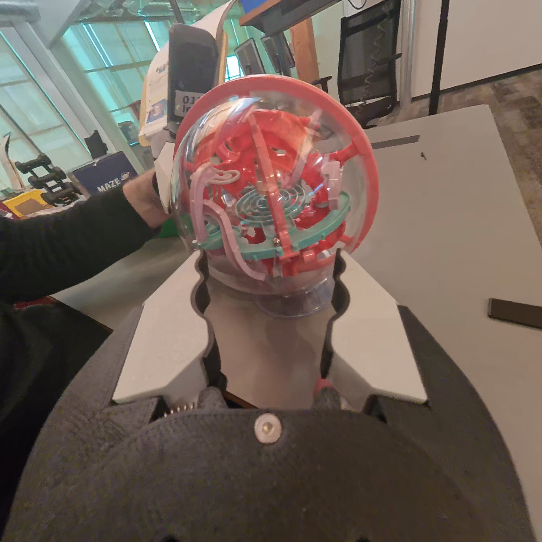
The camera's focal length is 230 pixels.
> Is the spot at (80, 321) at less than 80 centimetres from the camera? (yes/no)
yes
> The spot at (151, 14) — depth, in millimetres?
4675 millimetres
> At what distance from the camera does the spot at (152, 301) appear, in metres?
0.090 metres
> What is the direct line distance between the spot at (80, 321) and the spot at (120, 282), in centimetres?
8.3 centimetres
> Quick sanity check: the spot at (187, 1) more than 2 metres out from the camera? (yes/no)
yes
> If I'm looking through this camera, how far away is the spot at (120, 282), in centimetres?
39.8 centimetres
